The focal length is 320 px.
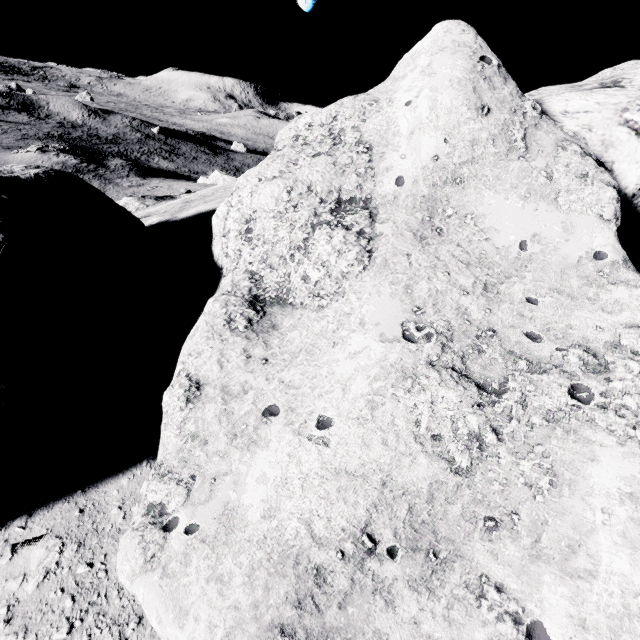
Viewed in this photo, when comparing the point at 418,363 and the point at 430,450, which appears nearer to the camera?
the point at 430,450

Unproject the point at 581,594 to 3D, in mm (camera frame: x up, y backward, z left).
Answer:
(-948, -1105, -903)

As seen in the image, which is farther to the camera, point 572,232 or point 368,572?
point 572,232

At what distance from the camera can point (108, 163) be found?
47000 millimetres

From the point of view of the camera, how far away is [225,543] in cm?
136

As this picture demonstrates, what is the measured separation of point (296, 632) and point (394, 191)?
2398 millimetres

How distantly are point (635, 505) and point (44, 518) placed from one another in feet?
10.3

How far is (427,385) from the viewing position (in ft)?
5.43

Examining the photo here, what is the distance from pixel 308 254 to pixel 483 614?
2018 mm

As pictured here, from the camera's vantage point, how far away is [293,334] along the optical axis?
2.10 m

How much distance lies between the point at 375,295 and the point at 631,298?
1.42 m

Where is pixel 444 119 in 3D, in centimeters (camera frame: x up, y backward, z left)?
(135, -216, -84)

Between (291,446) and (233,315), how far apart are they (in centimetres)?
100

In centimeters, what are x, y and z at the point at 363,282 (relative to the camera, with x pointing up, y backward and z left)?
(25, -209, -28)

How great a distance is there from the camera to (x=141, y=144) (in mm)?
78875

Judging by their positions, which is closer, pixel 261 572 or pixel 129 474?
pixel 261 572

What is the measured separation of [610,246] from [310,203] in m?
1.94

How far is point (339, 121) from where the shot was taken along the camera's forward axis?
2521mm

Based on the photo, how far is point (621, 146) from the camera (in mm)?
2730

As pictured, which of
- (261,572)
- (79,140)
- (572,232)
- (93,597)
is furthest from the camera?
(79,140)

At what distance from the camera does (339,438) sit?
1561mm

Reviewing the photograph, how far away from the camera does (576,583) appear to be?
3.69ft

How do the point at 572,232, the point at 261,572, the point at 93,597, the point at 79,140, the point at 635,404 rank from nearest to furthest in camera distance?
1. the point at 261,572
2. the point at 635,404
3. the point at 93,597
4. the point at 572,232
5. the point at 79,140
